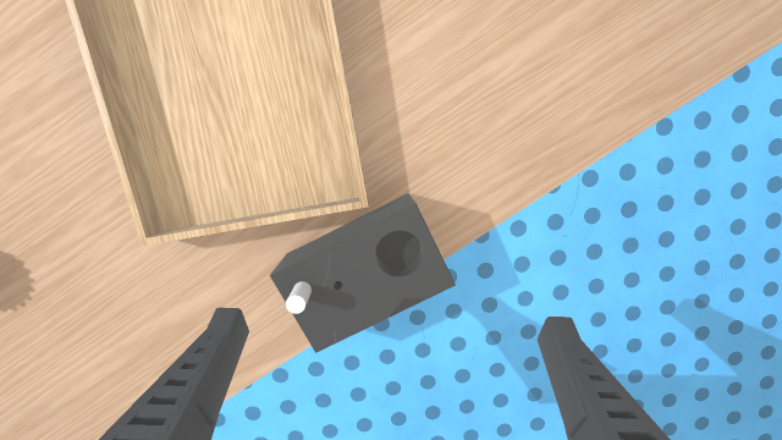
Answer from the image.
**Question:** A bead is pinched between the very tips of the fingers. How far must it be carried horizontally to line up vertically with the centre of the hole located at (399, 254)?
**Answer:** roughly 0.01 meters

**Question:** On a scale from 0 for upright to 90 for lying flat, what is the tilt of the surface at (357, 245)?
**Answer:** roughly 90°

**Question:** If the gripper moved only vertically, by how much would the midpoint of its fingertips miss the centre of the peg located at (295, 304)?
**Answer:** roughly 0.04 meters

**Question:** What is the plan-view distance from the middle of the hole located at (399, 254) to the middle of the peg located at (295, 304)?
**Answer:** roughly 0.05 meters

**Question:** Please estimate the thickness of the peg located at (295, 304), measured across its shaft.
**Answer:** roughly 0.01 meters

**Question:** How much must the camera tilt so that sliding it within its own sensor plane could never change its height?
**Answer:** roughly 11°

